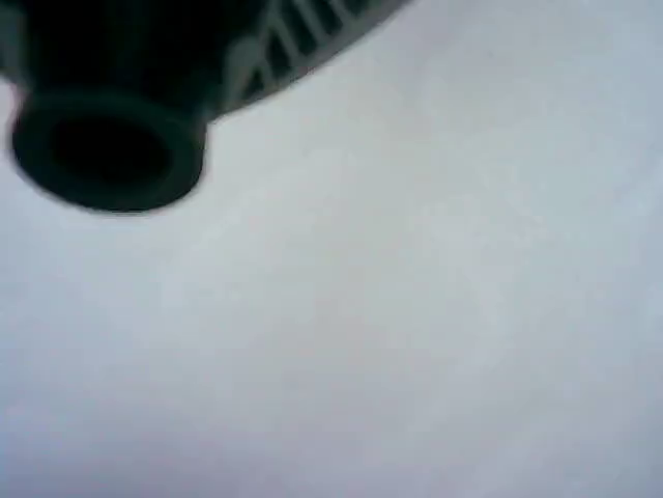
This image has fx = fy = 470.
In this picture, how far from the camera is the spot at (226, 317)? -> Its depth is about 8.7 in.
In this picture, how far from the camera is the spot at (632, 475)? -> Its depth is about 9.6 in.
In this picture, how far from the camera is the spot at (57, 268)? -> Its depth is about 8.4 in.
In this picture, how far from the camera is the spot at (76, 474)? -> Its depth is about 9.4 in.
In this picture, how far from the camera is the spot at (80, 404)? -> Its depth is about 9.0 in.
In this picture, how far from the camera is the spot at (372, 478)? -> Its depth is about 9.5 in.
Length of the straight line joining the spot at (76, 474) and the spot at (632, 475)? -> 11.4 in
